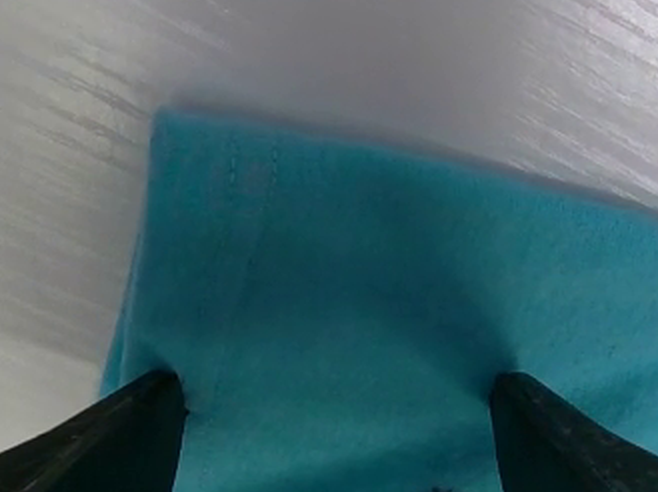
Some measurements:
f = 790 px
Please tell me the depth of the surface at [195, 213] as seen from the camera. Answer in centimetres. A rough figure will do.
about 13 cm

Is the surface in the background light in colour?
Yes, it's light grey.

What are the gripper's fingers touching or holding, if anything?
The two dark fingers appear to be touching a piece of teal fabric.

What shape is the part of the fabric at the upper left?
It forms a corner with two fairly straight edges.

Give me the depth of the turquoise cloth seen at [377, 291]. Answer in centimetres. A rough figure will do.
about 14 cm

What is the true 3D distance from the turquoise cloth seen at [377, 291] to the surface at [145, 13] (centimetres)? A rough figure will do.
about 6 cm

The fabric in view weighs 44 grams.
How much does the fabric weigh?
44 grams

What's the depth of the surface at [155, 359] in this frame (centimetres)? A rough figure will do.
about 15 cm

